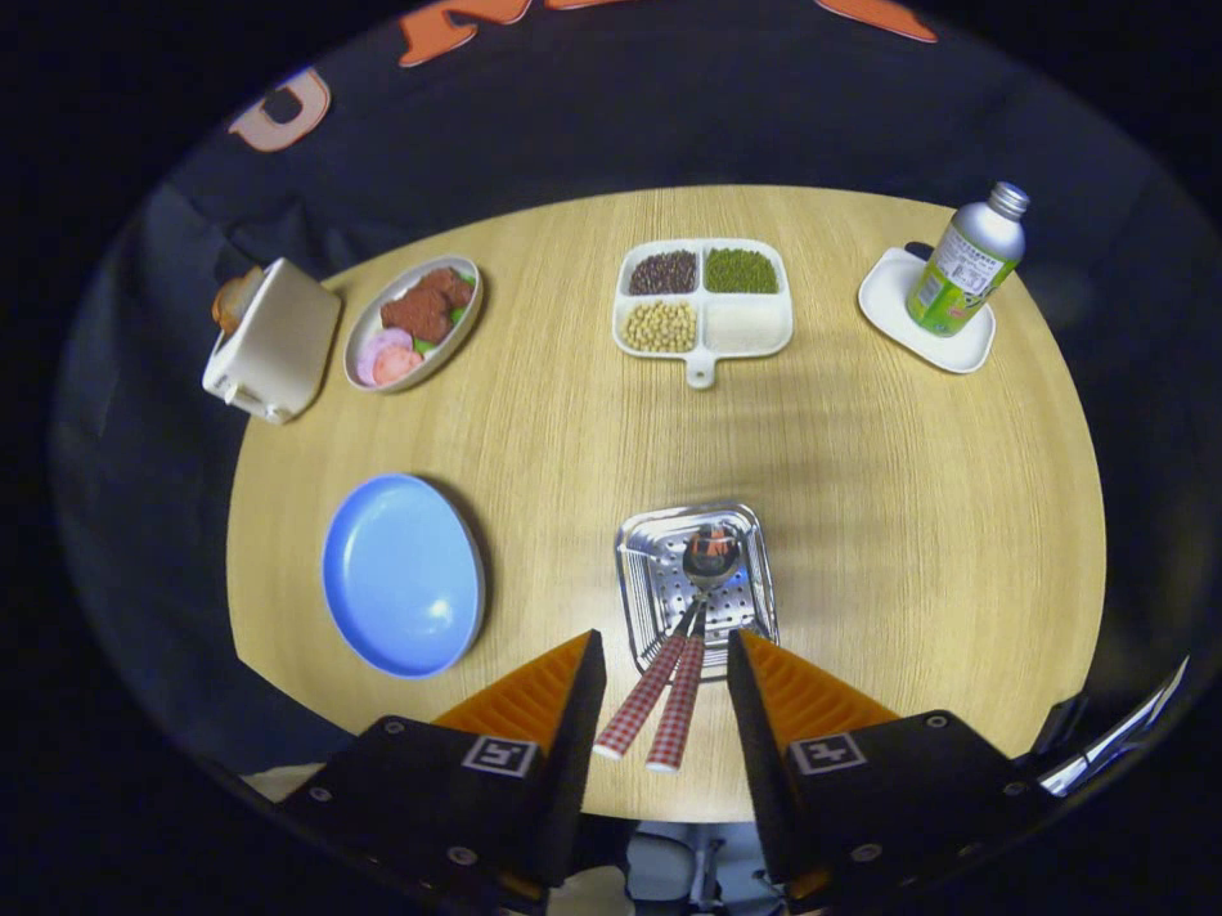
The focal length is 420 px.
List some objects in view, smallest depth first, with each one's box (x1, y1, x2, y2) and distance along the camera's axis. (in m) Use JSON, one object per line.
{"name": "silver metal tray", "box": [615, 502, 778, 682], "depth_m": 0.201}
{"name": "blue plate", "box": [323, 473, 485, 678], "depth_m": 0.319}
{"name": "white divided dish", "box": [858, 247, 997, 374], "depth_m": 0.329}
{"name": "white divided dish", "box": [611, 238, 794, 390], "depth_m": 0.333}

